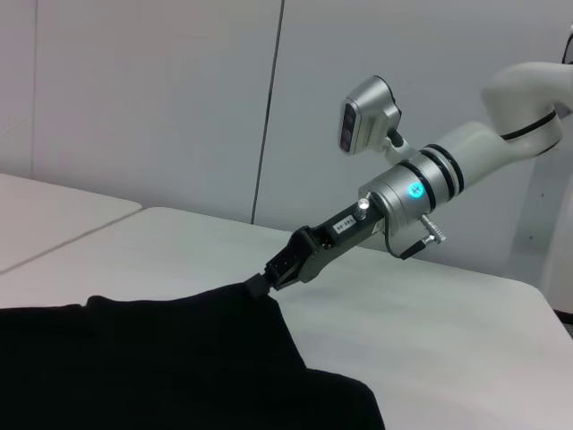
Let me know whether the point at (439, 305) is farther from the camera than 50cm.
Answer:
yes
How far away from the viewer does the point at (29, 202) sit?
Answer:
approximately 78.6cm
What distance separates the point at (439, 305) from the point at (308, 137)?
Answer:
approximately 32.2cm
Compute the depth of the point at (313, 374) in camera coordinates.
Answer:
approximately 41.9cm
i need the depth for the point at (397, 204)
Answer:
approximately 45.7cm
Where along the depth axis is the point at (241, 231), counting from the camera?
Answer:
approximately 79.7cm
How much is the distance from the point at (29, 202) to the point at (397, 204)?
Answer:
approximately 56.2cm
